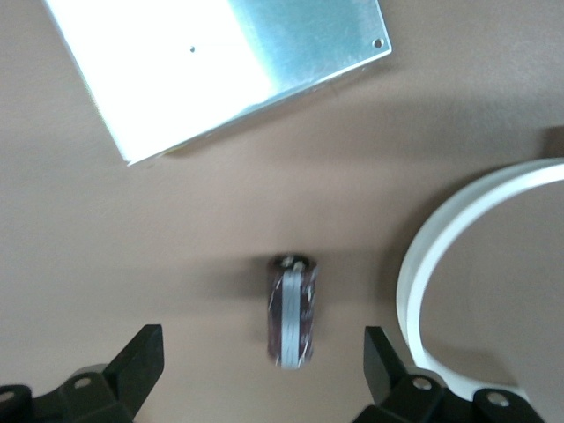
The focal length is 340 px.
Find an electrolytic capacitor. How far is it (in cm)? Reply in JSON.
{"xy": [291, 309], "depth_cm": 19.0}
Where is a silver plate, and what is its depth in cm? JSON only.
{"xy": [219, 63], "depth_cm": 14.8}
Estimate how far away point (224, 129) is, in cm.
19.3
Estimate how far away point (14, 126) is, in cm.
19.9
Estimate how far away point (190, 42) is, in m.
0.15
